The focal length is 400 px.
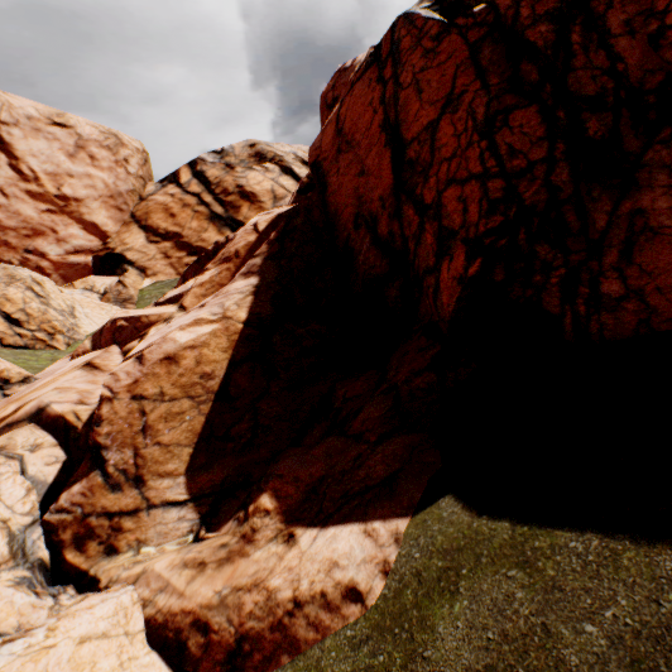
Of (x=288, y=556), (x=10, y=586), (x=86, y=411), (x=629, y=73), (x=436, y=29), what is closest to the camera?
(x=288, y=556)

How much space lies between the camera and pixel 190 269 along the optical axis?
22.1 meters

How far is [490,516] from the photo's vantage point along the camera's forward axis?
6.80 m

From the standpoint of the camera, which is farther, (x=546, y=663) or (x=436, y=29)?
(x=436, y=29)

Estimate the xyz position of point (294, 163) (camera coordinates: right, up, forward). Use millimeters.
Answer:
(-4394, 18605, 42792)

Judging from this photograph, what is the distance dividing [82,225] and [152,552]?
111 feet

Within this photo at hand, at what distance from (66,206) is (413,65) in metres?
33.3

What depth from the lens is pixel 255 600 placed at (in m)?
7.53

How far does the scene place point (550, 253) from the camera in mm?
9370

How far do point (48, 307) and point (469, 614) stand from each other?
2692 cm

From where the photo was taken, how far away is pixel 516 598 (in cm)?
572

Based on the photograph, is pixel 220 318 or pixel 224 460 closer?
pixel 224 460

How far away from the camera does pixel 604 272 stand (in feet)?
29.1

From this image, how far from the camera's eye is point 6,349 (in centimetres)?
2158

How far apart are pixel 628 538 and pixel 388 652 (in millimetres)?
3785

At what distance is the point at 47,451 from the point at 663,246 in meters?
17.3

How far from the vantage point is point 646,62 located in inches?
372

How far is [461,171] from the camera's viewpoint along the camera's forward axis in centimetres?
1056

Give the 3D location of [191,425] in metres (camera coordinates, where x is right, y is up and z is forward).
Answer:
(-4.02, -2.45, 11.41)

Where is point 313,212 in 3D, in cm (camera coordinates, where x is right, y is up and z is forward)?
(-86, 488, 1573)

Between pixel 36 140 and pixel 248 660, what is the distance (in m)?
40.5

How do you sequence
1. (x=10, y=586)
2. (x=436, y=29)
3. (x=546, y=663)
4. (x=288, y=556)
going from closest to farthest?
(x=546, y=663), (x=288, y=556), (x=10, y=586), (x=436, y=29)
